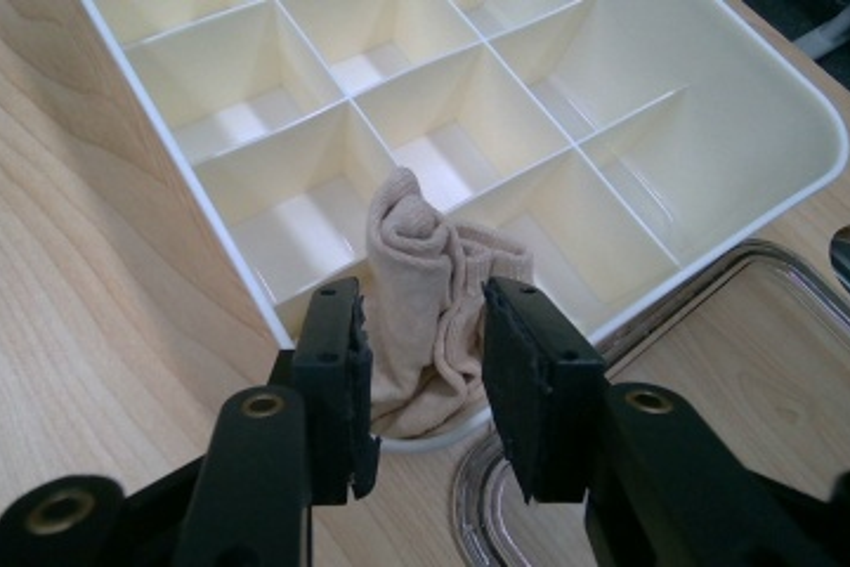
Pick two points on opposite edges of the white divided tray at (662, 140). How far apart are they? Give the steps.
True size ≈ 19.7 cm
Edges: (182, 173), (837, 173)
Size in pixels = 837 − 182 = 655 px
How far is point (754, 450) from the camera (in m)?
0.203
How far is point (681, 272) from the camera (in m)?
0.140
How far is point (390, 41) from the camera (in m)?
0.257
